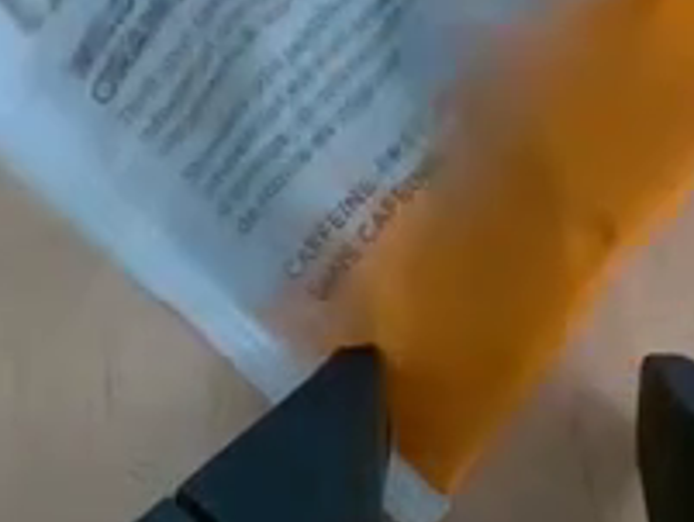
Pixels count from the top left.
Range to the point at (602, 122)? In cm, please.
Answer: 10 cm
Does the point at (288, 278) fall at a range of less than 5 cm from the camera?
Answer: nope
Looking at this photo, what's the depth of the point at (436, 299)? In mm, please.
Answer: 103 mm
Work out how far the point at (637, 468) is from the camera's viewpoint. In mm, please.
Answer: 116 mm
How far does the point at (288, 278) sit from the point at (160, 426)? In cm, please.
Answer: 2 cm
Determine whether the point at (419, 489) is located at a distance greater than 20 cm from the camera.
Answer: nope
